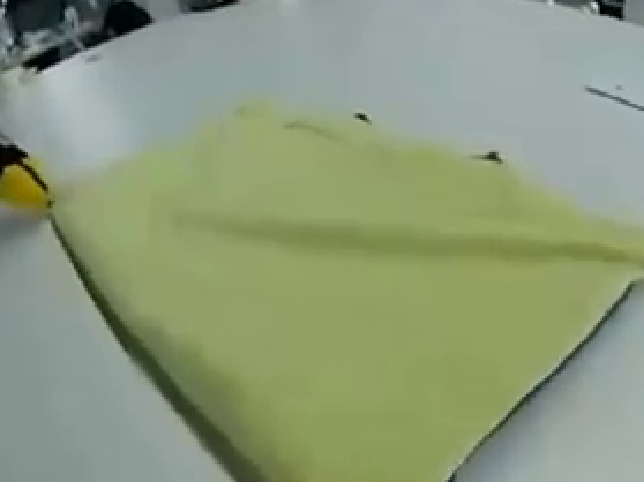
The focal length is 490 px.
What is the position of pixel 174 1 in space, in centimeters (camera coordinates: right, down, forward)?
(-193.5, -323.6, 567.7)

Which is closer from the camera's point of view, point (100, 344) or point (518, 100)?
point (100, 344)

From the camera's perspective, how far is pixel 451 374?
16.0 centimetres

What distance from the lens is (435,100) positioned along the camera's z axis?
0.413m

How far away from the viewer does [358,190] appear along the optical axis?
10.86 inches

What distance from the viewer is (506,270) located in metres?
0.200

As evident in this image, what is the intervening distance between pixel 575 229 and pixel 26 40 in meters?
6.615

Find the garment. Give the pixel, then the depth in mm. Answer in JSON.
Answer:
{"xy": [345, 314], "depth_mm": 195}

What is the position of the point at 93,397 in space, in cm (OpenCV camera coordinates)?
(-10.2, 6.3, 19.0)

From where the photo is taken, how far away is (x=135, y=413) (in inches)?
7.02

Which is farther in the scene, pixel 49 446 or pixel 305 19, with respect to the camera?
pixel 305 19

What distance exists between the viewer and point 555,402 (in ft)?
0.496

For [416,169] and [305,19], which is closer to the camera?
[416,169]

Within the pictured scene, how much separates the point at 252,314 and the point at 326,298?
0.032 m

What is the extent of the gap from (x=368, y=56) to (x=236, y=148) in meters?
0.288

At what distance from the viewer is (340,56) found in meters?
0.594

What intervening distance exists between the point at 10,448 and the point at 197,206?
0.177m

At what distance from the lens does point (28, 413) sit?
18.9cm
